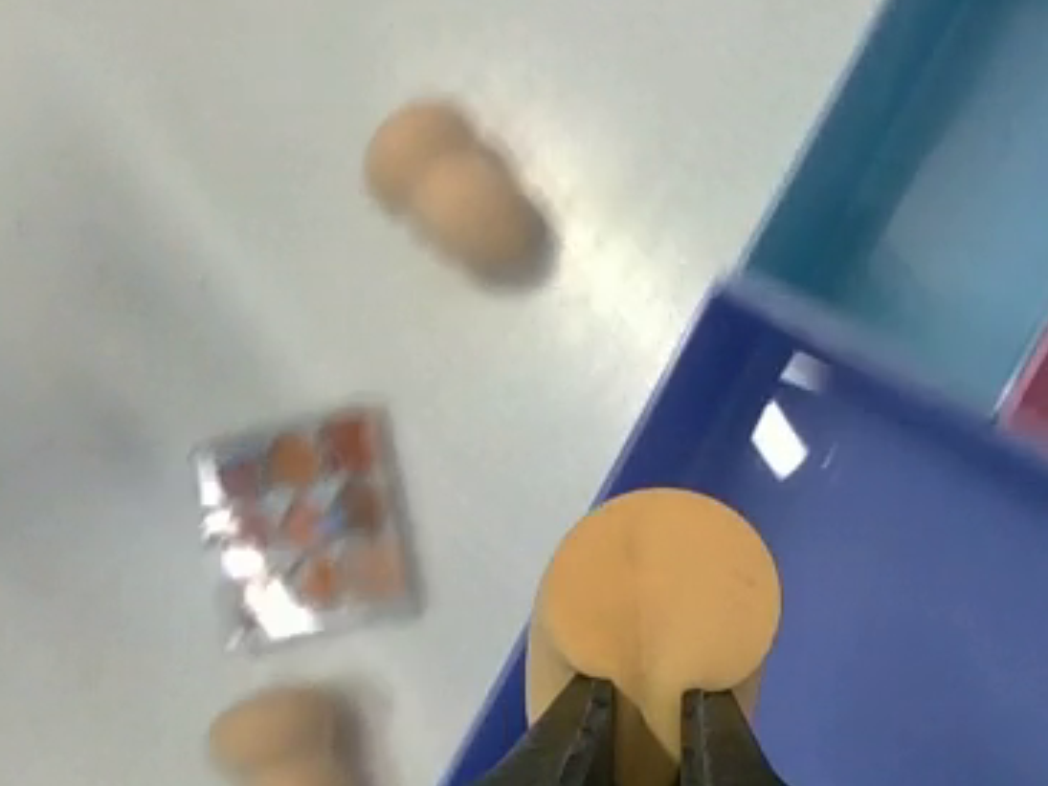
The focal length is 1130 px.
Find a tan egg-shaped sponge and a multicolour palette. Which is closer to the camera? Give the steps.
Tan egg-shaped sponge: at (658, 603), depth ≈ 14.7 cm
Multicolour palette: at (302, 506), depth ≈ 37.7 cm
Compare the depths: 14.7 < 37.7
Answer: tan egg-shaped sponge
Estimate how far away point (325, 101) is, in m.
0.381
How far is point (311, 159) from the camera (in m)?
0.382
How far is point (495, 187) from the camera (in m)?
0.341
